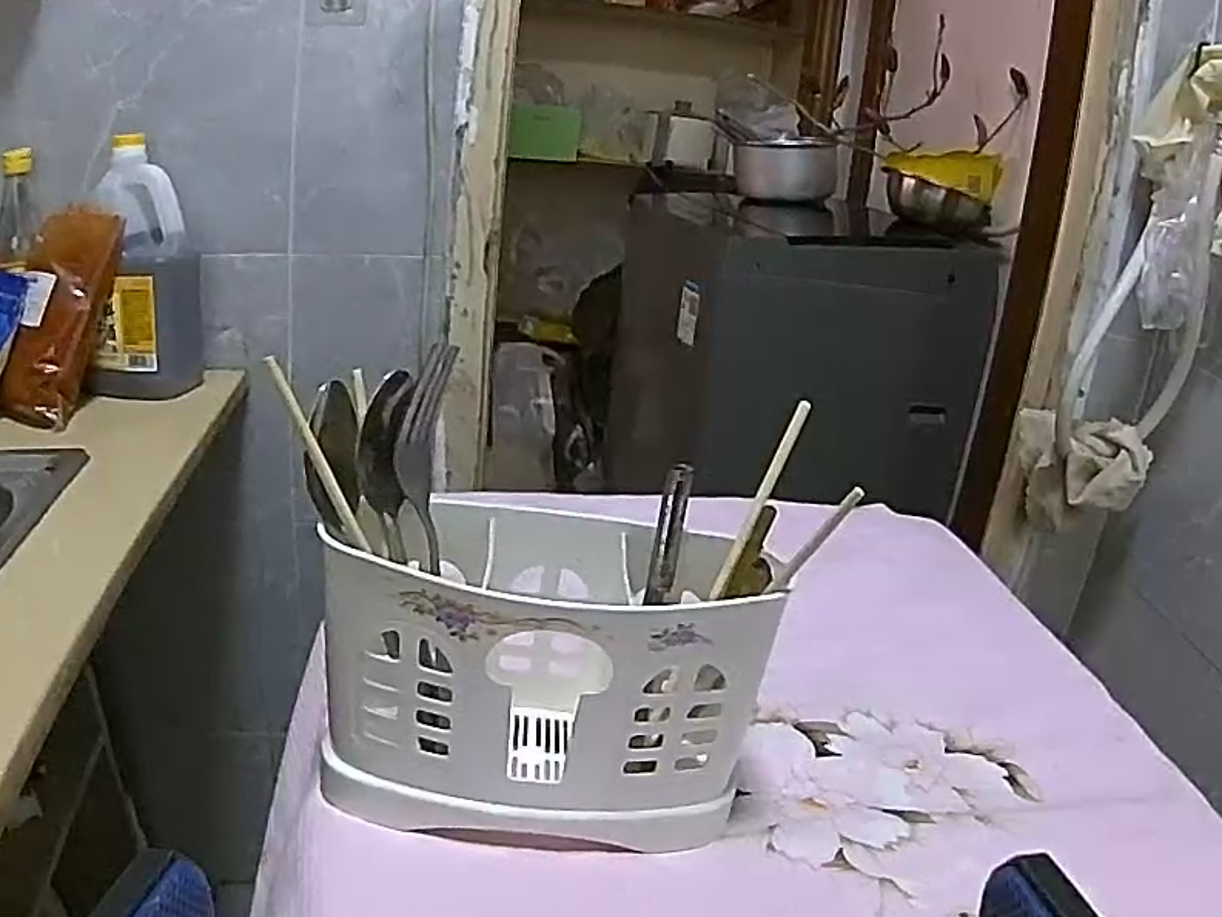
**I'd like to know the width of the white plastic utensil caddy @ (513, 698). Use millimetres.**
That'd be about 176 mm.

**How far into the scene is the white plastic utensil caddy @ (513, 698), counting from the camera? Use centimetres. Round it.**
Maybe 36 cm.

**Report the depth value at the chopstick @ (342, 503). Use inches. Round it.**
The chopstick @ (342, 503) sits about 14 in away.

